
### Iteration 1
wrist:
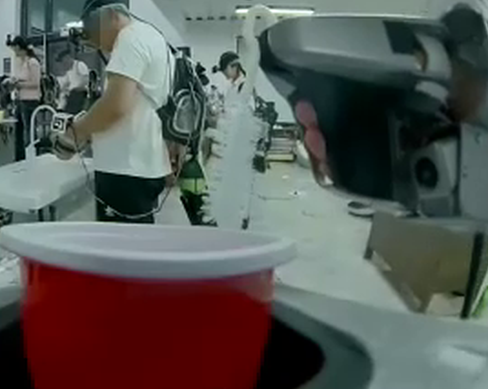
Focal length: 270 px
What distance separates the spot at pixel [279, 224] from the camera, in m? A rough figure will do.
2.9 m

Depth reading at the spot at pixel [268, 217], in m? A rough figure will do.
3.0 m

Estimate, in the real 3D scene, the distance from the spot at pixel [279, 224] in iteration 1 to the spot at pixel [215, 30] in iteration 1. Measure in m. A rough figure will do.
3.9 m

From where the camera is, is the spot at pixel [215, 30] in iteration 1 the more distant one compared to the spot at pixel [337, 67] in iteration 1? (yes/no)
Yes


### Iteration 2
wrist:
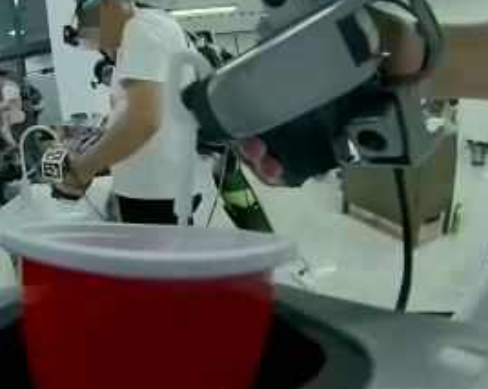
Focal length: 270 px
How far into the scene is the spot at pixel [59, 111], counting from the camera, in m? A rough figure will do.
3.8 m

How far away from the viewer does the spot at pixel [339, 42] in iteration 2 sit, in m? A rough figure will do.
0.1 m

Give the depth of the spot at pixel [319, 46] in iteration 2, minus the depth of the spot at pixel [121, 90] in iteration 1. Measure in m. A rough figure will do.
-0.7 m

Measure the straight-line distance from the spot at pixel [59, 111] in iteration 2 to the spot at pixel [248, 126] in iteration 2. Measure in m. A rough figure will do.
4.9 m

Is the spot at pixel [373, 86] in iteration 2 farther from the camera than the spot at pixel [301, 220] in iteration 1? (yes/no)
No

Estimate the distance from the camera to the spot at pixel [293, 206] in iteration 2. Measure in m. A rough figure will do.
3.0 m

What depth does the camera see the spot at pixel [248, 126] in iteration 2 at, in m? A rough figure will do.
0.1 m

